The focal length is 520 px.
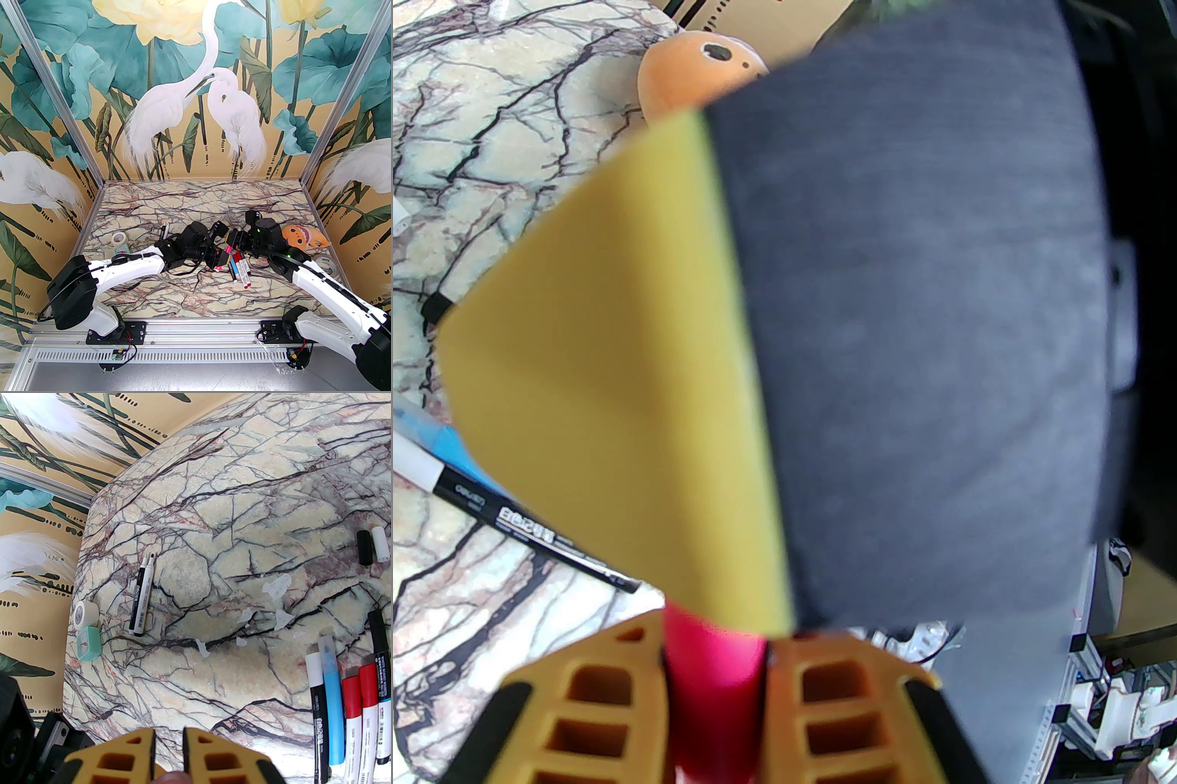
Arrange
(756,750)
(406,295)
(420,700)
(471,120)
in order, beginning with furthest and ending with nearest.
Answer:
(471,120) > (406,295) > (420,700) > (756,750)

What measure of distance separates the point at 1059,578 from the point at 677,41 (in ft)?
1.197

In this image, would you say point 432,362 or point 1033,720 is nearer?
point 432,362

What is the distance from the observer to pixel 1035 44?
0.024m

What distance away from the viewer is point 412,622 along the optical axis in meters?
0.156

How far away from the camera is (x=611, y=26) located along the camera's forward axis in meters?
0.356

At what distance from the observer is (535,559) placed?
205 mm

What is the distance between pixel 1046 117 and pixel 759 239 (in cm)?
2.1

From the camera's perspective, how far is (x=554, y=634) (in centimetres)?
19.9

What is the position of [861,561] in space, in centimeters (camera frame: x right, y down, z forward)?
(0.6, 1.2, 3.4)

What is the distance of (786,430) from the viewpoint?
30mm

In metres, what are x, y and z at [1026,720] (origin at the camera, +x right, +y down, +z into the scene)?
(0.309, 0.392, 0.454)

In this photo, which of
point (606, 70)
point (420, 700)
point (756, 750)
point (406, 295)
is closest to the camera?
point (756, 750)

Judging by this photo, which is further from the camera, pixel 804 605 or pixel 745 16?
pixel 745 16

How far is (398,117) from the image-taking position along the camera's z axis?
20.7 centimetres

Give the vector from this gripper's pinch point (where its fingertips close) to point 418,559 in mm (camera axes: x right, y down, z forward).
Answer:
(-137, 32, 76)

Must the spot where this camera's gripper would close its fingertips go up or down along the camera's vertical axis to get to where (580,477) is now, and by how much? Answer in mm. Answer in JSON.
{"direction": "up", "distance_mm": 36}

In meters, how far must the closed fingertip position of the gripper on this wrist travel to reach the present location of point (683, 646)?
0.031

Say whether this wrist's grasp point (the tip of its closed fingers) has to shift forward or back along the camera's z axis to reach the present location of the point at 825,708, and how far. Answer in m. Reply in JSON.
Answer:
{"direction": "back", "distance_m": 0.034}

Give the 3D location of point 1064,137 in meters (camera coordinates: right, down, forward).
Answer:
(0.019, -0.016, 0.026)

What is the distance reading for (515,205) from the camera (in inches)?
9.89

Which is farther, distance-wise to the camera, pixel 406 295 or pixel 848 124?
pixel 406 295

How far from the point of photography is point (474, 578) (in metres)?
0.183

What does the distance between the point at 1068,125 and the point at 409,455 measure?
23.1cm

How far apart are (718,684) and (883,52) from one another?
7.2cm

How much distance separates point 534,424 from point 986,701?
530 millimetres

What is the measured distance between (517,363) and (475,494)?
7.49 inches
